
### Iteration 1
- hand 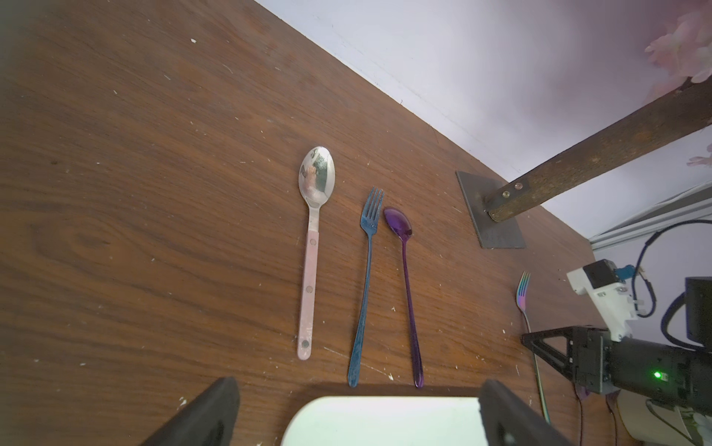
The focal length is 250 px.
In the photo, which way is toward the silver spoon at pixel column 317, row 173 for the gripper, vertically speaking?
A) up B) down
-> A)
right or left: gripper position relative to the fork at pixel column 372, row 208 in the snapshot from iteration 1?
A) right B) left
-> B)

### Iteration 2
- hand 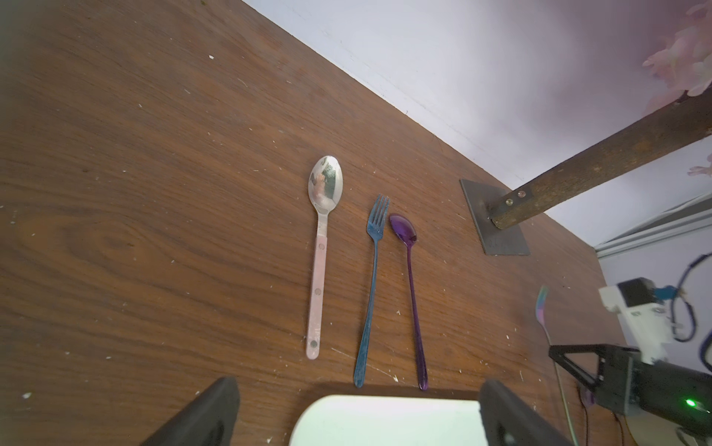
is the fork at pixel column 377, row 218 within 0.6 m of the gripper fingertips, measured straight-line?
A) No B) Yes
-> B)
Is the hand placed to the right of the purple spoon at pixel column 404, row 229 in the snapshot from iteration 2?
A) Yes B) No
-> B)
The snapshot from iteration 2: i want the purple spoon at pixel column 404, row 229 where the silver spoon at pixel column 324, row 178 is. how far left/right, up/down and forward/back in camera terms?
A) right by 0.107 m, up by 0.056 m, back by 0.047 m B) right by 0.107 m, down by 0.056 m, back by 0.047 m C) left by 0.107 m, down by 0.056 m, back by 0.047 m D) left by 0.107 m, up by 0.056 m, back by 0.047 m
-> D)
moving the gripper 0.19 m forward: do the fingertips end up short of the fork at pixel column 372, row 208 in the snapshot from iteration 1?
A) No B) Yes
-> B)
